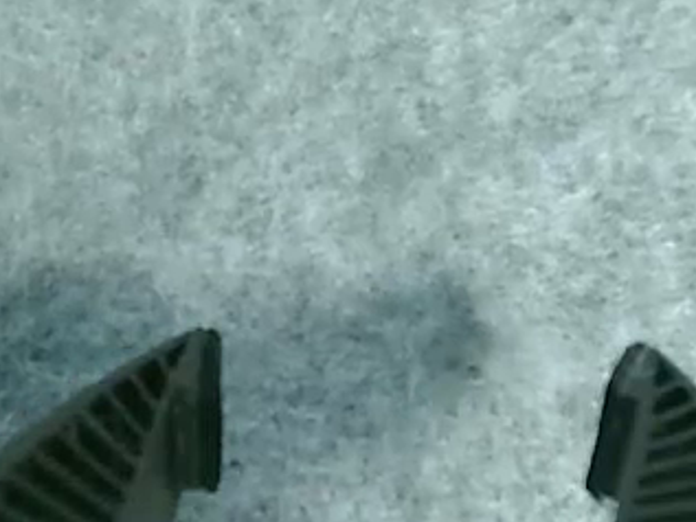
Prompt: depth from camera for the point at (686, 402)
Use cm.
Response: 11.4 cm

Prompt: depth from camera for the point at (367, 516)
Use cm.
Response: 14.3 cm

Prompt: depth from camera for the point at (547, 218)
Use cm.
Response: 15.0 cm

